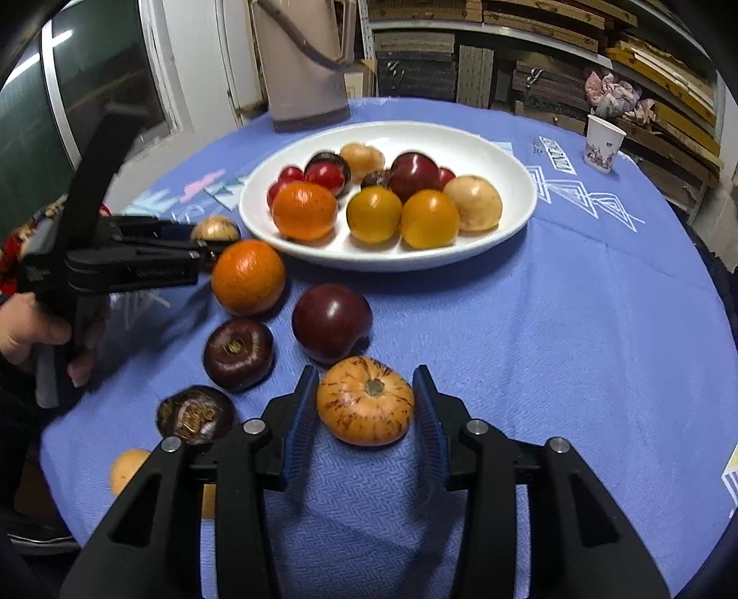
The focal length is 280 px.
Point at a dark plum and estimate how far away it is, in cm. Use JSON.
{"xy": [332, 323], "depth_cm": 12.9}
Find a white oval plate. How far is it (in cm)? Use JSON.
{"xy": [508, 161], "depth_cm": 22.5}
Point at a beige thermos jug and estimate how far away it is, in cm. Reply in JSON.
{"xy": [305, 65], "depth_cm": 34.4}
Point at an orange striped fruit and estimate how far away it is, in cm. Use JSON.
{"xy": [366, 400], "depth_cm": 10.2}
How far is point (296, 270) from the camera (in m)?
0.195
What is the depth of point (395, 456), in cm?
11.3
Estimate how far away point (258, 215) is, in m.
0.211
